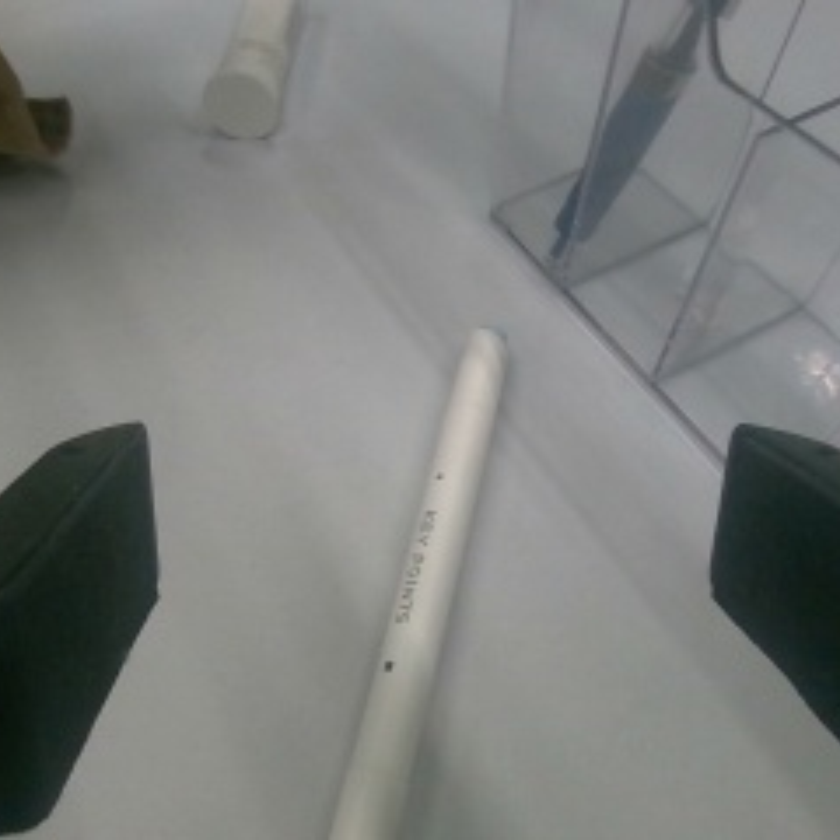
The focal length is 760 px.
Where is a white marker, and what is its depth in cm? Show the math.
Location: (246, 82)
Edges: (223, 63), (285, 72)
Apparent span = √((285 - 223)² + (72 - 63)²) = 63 px
Actual span ≈ 2.3 cm
Depth = focal length · actual span / apparent span = 760 · 2.3 / 63 = 27.7 cm
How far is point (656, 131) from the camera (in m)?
0.166
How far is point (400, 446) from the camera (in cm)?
20.3
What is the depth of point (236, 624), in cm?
17.8
